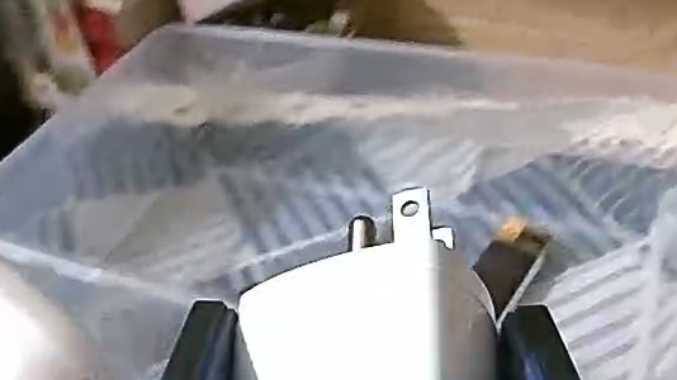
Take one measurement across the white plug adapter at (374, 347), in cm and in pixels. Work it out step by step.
True size ≈ 3.7 cm
Opposite edges: (237, 352), (497, 343)
Size in the image = √((497 − 237)² + (352 − 343)²) = 260 px
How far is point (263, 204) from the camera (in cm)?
36.4
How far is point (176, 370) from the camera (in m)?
0.097
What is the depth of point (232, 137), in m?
0.396
